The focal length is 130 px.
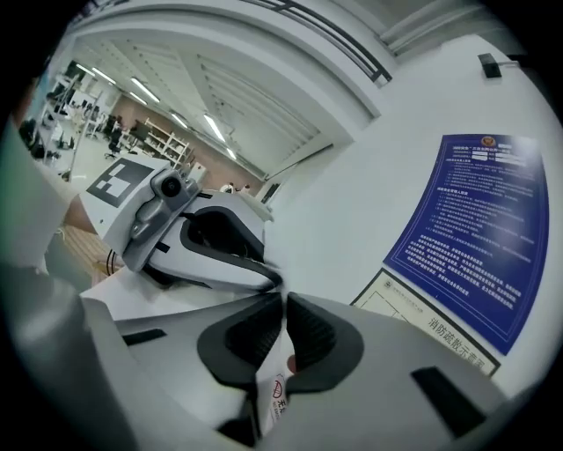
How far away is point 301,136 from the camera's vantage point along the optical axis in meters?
1.640

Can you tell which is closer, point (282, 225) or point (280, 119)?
point (282, 225)

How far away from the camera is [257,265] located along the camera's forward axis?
0.091m

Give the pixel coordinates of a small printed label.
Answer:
(274,391)

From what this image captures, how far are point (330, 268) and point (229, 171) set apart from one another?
6761 mm

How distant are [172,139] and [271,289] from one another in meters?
7.835

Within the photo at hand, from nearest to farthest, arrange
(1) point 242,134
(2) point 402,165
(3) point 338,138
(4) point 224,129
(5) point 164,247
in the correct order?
(5) point 164,247
(2) point 402,165
(3) point 338,138
(4) point 224,129
(1) point 242,134

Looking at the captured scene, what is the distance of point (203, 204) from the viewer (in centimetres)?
11.5

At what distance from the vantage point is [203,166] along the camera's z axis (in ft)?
18.231

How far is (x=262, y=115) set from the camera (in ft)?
5.337

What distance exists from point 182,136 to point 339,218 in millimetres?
7737

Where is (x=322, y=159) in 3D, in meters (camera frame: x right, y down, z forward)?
(0.346, -0.607, 1.122)

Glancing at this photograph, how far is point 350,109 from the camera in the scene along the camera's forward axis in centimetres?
69.5

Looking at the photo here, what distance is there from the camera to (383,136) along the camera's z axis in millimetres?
500

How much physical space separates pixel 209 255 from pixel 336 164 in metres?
0.922

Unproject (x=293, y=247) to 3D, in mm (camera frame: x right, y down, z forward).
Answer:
(44, 108, 658)

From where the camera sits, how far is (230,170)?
588.6 centimetres

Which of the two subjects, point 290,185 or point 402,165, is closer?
point 402,165
